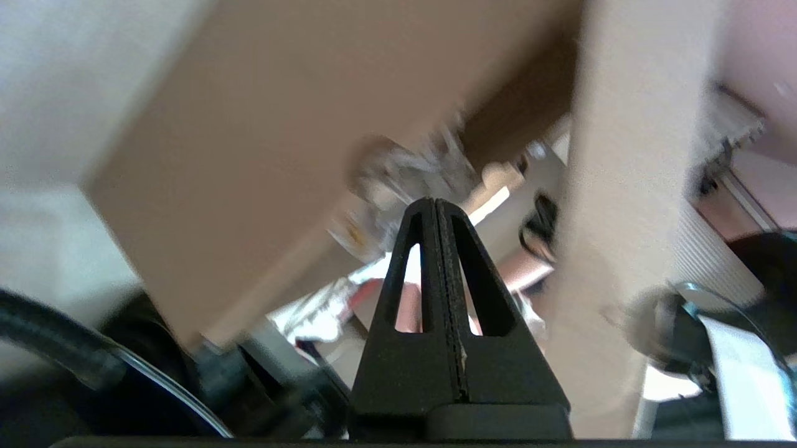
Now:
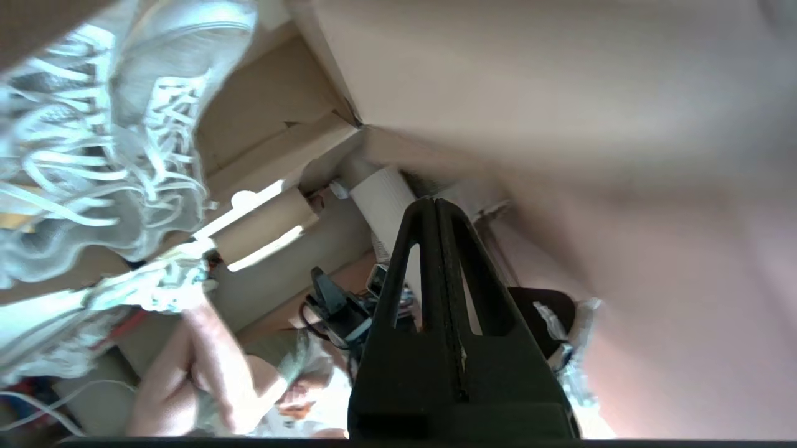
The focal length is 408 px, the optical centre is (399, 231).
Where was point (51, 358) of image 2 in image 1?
[314, 324]
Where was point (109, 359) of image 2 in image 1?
[350, 327]
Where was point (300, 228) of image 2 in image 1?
[508, 192]
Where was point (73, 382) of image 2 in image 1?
[329, 346]
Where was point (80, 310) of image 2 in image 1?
[335, 284]
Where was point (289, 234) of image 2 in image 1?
[497, 200]
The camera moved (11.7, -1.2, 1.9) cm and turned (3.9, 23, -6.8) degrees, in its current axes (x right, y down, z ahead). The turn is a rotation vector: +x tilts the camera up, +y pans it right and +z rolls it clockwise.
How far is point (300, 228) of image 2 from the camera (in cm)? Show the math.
Same point in image 1: (508, 192)
Lens distortion: small
With the camera's turn undone = (508, 192) rotated by (-3.9, -23, 6.8) degrees = (344, 224)
Disparity in x = 344 − 300 = 44 px
Pixels from centre = 344 − 399 = -55 px
Depth = (focal length × move right − pixels from centre × move ahead) ÷ disparity = (408 × 11.7 − (-55) × 1.9) ÷ 44 = (4773.6 − (-104.5)) ÷ 44 = 4878.1 ÷ 44 = 110.9 cm
